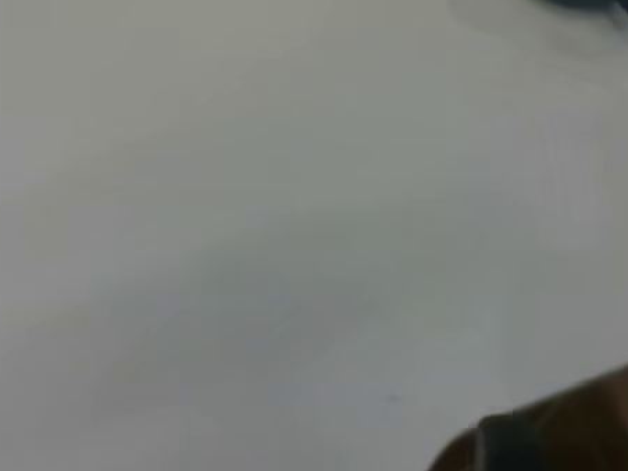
The camera depth at pixel <68, 299> is 509 millimeters.
The range from the camera to pixel <443, 405> is 470 millimeters.
Pixel <217, 157> lies at roughly 546 millimeters from the camera.
Comparing pixel <402, 72> with pixel <197, 445>, the nearer to the camera is pixel <197, 445>.
Between pixel <264, 464> and pixel <21, 216>, the one closer to the camera is pixel <264, 464>.
Straight-line distance, pixel <264, 464> to pixel <443, 405>: 105 millimeters.
